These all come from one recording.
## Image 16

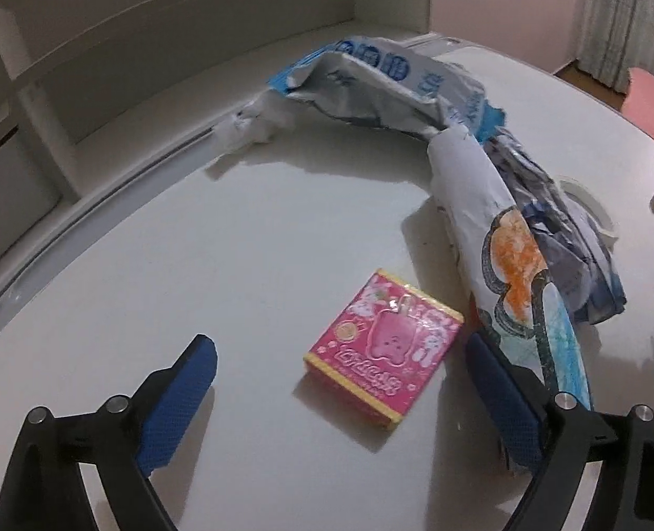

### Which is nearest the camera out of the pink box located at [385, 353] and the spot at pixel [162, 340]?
pink box located at [385, 353]

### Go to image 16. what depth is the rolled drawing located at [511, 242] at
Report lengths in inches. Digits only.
4.2

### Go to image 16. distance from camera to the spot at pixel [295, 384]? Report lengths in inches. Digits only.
4.8

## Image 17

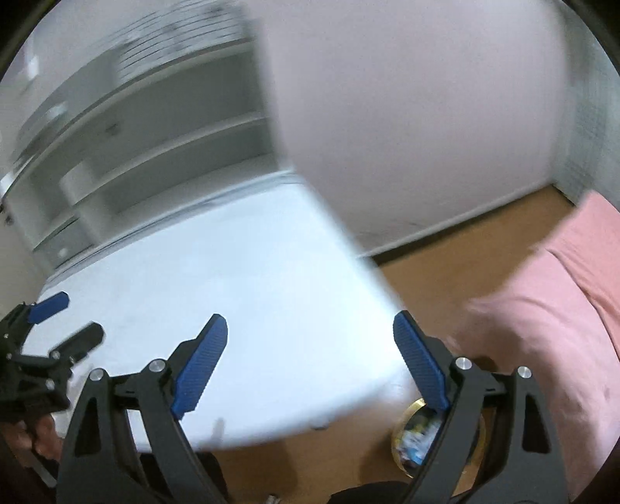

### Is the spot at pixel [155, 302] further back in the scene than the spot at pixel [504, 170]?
No

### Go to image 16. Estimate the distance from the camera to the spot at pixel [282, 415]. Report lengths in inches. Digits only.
4.5

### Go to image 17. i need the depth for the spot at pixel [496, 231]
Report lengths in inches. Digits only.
47.7

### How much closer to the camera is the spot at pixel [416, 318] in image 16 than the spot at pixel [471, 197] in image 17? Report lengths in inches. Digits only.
38.2

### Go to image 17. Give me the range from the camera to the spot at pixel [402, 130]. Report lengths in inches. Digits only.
27.7

